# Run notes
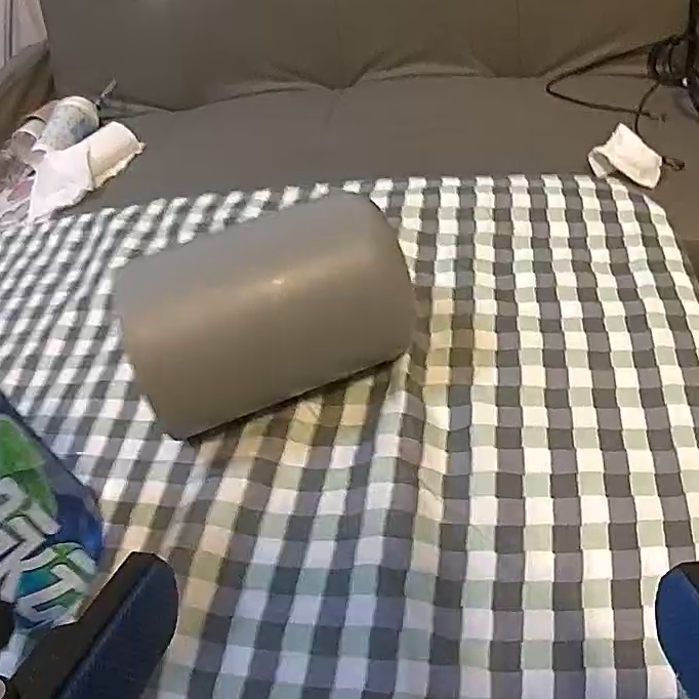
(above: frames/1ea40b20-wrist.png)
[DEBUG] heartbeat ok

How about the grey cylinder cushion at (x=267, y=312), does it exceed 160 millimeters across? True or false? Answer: False
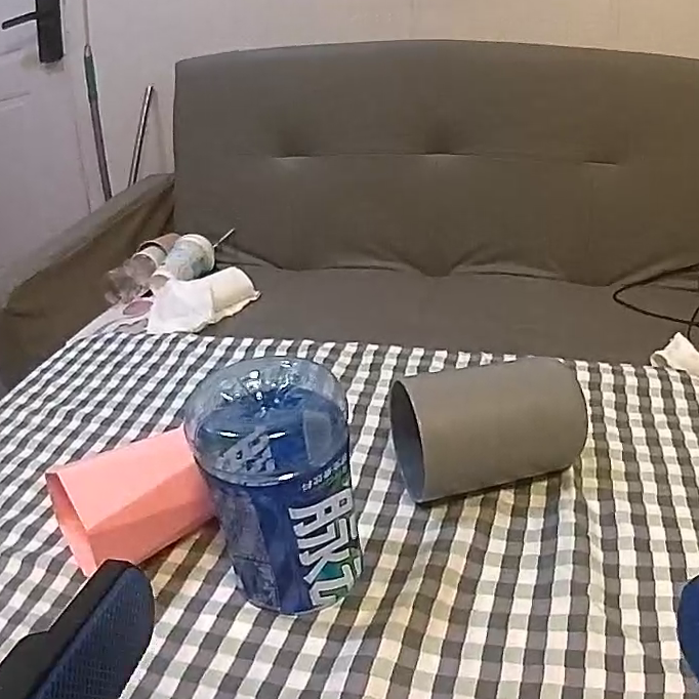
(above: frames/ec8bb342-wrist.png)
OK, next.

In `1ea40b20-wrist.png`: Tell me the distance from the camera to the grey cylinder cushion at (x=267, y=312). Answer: The camera is 207 millimeters from the grey cylinder cushion at (x=267, y=312).
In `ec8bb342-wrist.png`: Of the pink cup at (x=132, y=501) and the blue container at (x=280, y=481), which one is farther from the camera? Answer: The pink cup sits farther back.
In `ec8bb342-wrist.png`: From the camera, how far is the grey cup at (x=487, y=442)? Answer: 332 millimeters, roughly.
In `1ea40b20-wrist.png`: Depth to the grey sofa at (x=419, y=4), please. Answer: Maybe 877 millimeters.
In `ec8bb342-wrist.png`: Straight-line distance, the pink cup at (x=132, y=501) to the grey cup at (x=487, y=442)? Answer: approx 185 millimeters
